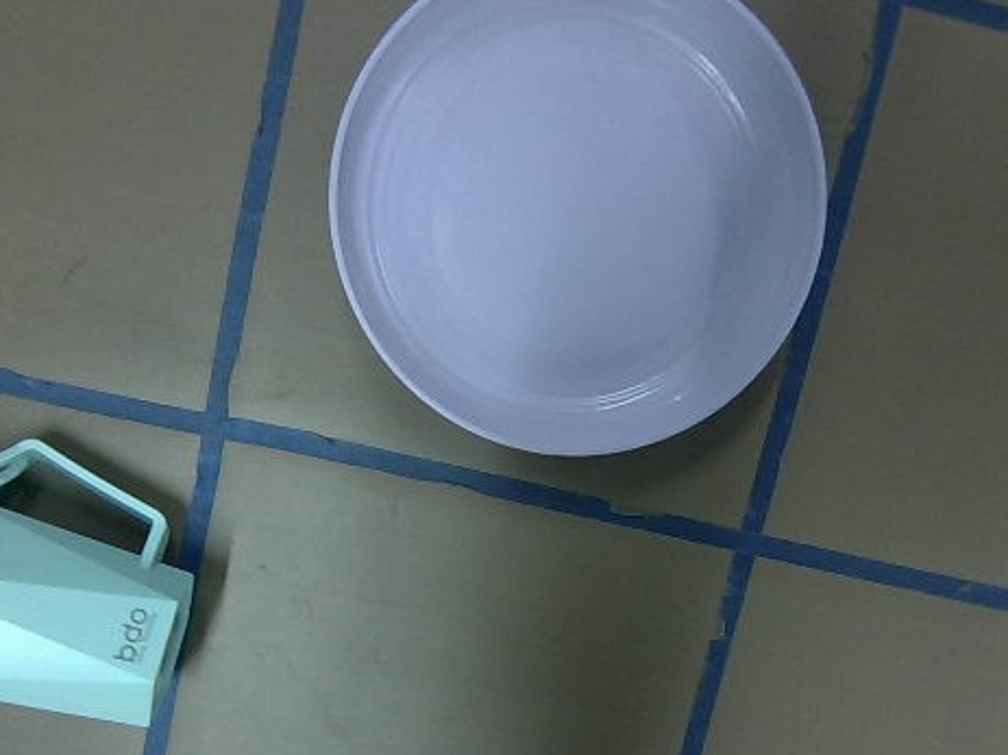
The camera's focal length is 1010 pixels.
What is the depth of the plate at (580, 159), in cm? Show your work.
Physical size ~ 19.9 cm
Edge pixels: (329, 214), (824, 214)
Size in the image = 824 - 329 = 495 px
Depth = focal length * physical size / size in the image = 1010 * 19.9 / 495 = 40.6 cm
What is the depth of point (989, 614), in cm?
46.4
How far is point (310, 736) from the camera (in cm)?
46.5
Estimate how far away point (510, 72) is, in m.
0.414
